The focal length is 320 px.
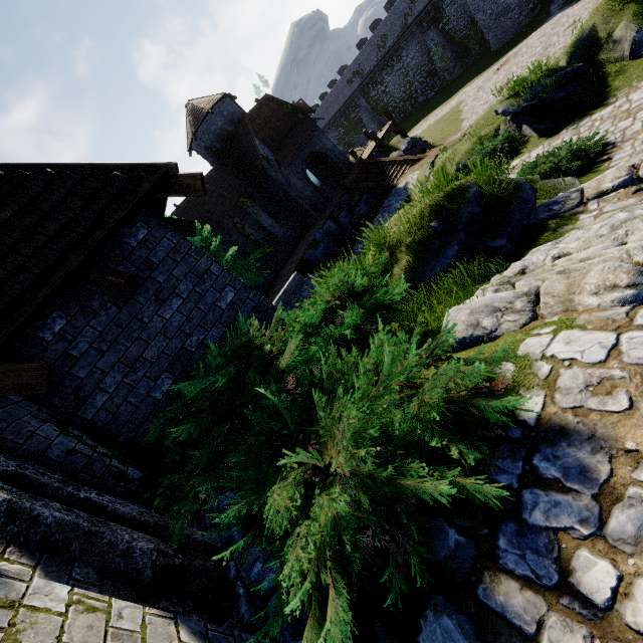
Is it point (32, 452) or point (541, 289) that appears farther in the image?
point (32, 452)

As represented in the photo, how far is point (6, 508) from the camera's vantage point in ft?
6.61

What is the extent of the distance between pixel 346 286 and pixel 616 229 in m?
3.28

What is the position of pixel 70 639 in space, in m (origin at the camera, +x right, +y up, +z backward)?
(-1.03, -1.31, -1.33)

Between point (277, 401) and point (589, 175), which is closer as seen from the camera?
point (277, 401)

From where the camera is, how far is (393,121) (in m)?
28.6

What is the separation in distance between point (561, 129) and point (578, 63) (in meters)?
2.43

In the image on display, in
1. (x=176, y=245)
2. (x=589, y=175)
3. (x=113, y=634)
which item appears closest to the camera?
(x=113, y=634)

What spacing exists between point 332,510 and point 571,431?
1404mm

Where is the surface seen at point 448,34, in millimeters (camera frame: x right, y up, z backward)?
(14392, 32481, -36406)

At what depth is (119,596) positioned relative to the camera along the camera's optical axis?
2.00m

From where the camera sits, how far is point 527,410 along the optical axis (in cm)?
178

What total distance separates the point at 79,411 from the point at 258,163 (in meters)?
25.6

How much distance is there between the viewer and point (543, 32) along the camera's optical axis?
24953 mm

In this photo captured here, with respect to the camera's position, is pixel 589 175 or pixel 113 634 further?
pixel 589 175

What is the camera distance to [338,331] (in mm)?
3797

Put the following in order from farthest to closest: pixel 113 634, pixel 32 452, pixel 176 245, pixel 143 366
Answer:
pixel 176 245 > pixel 143 366 > pixel 32 452 > pixel 113 634

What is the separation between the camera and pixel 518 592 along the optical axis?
58.5 inches

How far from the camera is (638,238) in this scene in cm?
297

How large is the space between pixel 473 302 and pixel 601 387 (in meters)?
1.51

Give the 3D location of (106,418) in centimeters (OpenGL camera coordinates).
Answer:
(-282, -128, -423)

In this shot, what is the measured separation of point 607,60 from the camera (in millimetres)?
10594

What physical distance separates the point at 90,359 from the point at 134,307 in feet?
2.74
